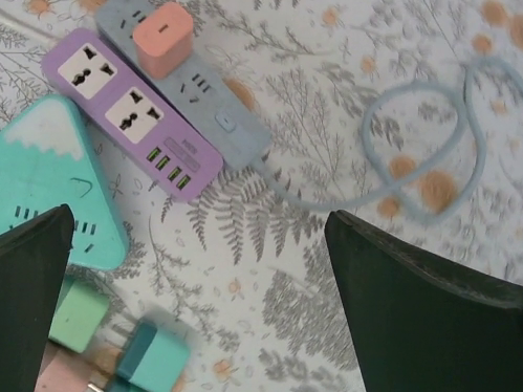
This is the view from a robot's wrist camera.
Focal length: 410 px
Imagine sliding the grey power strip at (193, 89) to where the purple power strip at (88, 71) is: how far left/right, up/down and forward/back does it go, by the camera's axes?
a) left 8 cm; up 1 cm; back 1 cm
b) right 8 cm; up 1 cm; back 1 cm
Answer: a)
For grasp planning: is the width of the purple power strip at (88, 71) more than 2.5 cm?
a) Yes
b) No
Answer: a)
